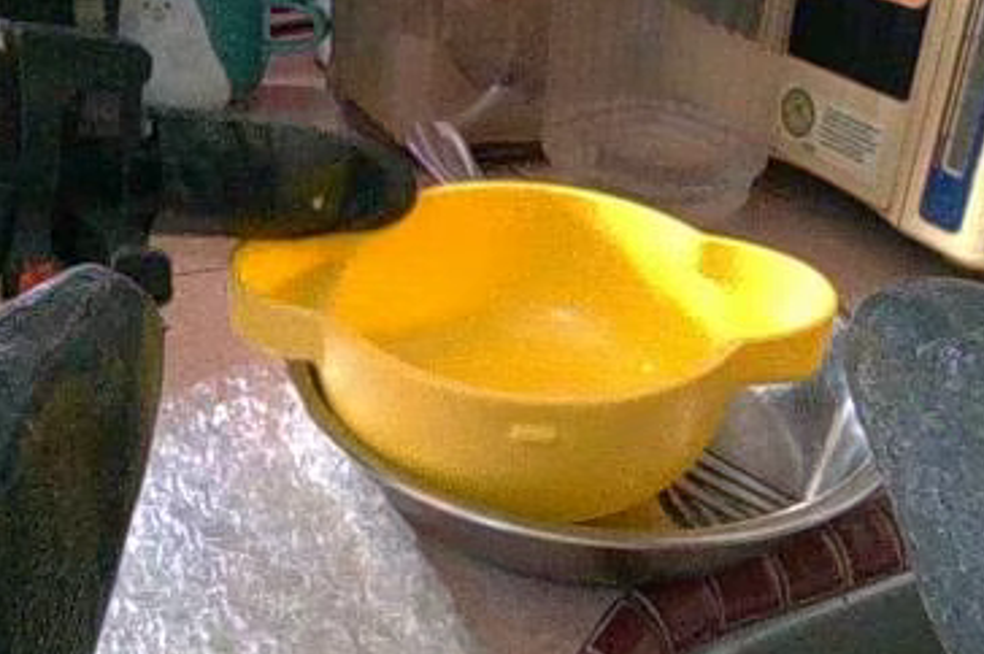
how wide would u say the yellow bowl is
(Unit: centimetres)
=> About 12.1 cm
I want to know how far the yellow bowl is from the camera. (Unit: centimetres)
=> About 30.5 cm
